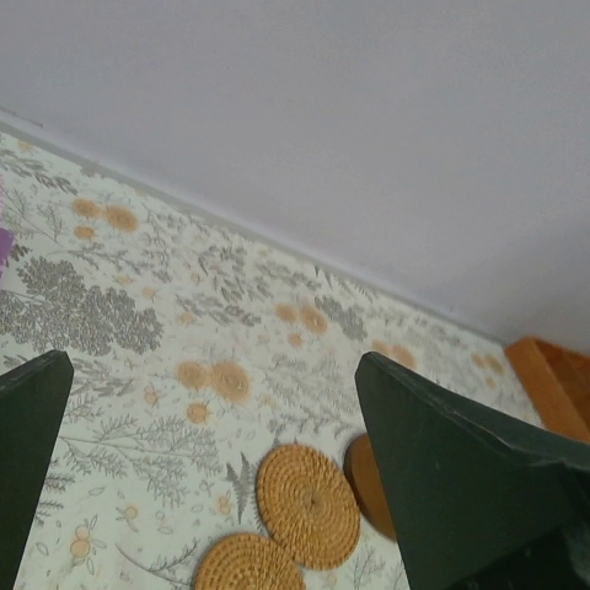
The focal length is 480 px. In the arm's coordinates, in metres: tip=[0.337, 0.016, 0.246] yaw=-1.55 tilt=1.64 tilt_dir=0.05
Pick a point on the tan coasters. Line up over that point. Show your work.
Tan coasters: at (307, 504)
Going straight down, the gripper lands at: (44, 563)
Error right in the picture ≈ 0.208 m
Error up in the picture ≈ 0.073 m
Picture right, in the arm's axes = (cos(yaw), sin(yaw)) = (cos(-1.55), sin(-1.55)) = (0.021, -1.000)
Picture up, in the arm's axes = (-sin(yaw), cos(yaw)) = (1.000, 0.021)
Move = error right × picture right + error up × picture up = 0.208 × (0.021, -1.000) + 0.073 × (1.000, 0.021) = (0.077, -0.206) m
New position = tip + move = (0.337, 0.016) + (0.077, -0.206) = (0.414, -0.190) m
Distance to move = √(0.077² + (-0.206)²) = 0.220 m
Already lined up (within 0.02 m)? 0.220 ≥ 0.02, so no
